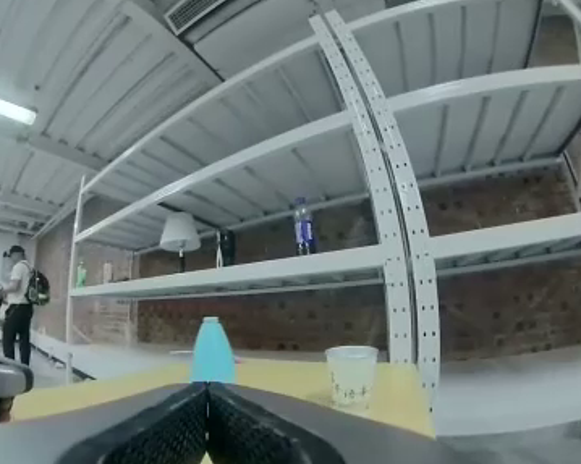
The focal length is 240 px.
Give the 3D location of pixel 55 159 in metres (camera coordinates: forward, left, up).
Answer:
(2.081, 2.762, 1.027)

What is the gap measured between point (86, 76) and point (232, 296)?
2.288 metres

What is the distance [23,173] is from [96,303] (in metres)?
2.387

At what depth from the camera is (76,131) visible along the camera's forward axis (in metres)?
2.006

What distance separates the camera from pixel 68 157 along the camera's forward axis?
6.880 ft

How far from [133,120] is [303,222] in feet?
7.969

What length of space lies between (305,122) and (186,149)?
716 mm

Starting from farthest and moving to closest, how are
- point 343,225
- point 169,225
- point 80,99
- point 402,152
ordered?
point 80,99
point 343,225
point 169,225
point 402,152

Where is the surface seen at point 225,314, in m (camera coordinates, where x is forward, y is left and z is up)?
(1.486, 0.400, -0.534)

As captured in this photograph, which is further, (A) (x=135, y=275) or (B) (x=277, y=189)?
(A) (x=135, y=275)

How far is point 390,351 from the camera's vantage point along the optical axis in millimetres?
569

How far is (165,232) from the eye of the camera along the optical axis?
3.707ft

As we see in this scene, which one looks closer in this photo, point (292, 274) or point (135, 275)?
point (292, 274)

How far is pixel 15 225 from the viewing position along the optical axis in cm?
292.0

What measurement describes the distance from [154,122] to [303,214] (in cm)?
233.6

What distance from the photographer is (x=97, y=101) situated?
1786mm

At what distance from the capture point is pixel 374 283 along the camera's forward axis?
1221mm

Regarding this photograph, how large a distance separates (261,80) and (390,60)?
0.588 m

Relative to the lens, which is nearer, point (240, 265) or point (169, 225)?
point (240, 265)

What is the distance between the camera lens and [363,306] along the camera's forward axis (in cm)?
123.5

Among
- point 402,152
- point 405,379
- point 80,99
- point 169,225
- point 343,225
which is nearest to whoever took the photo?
point 405,379

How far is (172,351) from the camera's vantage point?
1294 millimetres

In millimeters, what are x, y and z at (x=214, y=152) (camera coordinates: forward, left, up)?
(1499, 463, 519)
